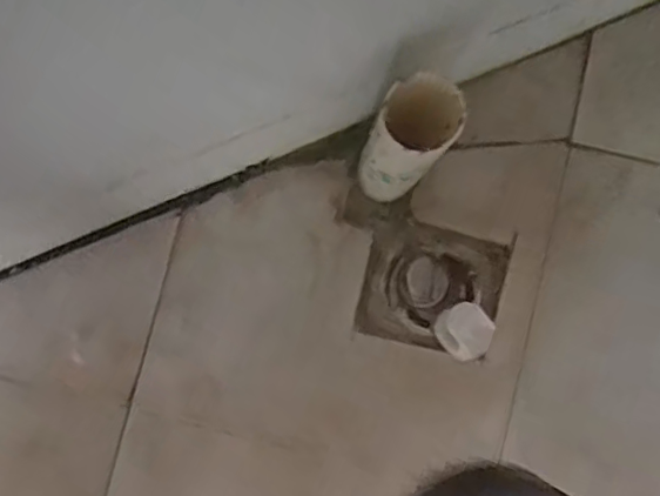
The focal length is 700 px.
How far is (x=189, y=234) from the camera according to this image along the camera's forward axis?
58.3 centimetres

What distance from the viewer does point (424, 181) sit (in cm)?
60.2

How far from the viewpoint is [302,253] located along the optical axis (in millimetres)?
589

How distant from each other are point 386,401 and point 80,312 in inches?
10.50

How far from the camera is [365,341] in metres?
0.582

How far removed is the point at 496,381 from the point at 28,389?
0.391 meters

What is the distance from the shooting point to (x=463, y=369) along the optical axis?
0.578 meters

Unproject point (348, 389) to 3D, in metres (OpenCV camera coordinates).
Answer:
(0.015, 0.117, 0.578)

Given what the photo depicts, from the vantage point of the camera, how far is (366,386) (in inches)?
22.79

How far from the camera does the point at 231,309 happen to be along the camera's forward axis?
0.585 metres

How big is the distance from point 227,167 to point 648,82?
36.7 cm

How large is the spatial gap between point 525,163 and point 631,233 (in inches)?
4.23

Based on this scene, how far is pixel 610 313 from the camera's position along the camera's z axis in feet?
1.934

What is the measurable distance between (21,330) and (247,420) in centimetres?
20.5

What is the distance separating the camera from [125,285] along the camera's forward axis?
0.581 m

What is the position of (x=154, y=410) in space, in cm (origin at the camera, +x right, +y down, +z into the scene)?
(-14.5, 13.4, 57.6)

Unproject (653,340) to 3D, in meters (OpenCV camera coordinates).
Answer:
(0.270, 0.077, 0.584)

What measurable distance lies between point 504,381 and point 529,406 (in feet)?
0.091
